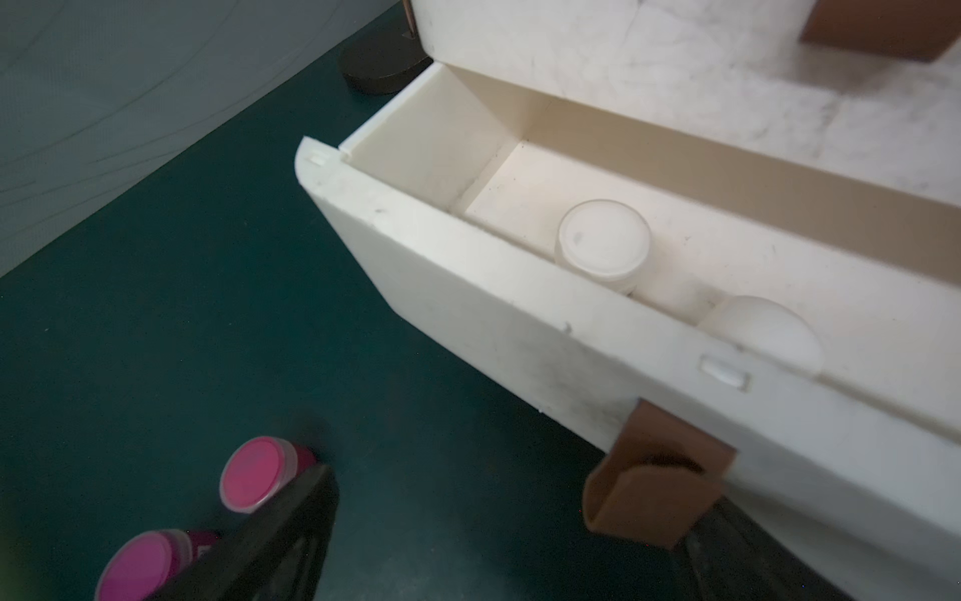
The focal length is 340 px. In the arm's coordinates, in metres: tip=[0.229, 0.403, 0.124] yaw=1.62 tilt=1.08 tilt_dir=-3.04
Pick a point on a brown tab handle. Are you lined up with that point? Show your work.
Brown tab handle: at (656, 484)
Going straight down, the gripper lands at: (505, 519)
Offset right in the picture ~ 0.038 m
Offset up in the picture ~ -0.002 m
Picture right, in the arm's axes = (cos(yaw), sin(yaw)) = (cos(1.62), sin(1.62)) = (-0.049, 0.999)
Picture up, in the arm's axes = (-sin(yaw), cos(yaw)) = (-0.999, -0.049)
Move = offset right * picture right + offset up * picture up = 0.038 * (-0.049, 0.999) + (-0.002) * (-0.999, -0.049) = (0.000, 0.038) m
Target = tip + move = (0.229, 0.403) + (0.000, 0.038) = (0.229, 0.441) m
Distance to move = sqrt(0.000**2 + 0.038**2) = 0.038 m
Lined up (within 0.02 m)? 0.038 >= 0.02, so no
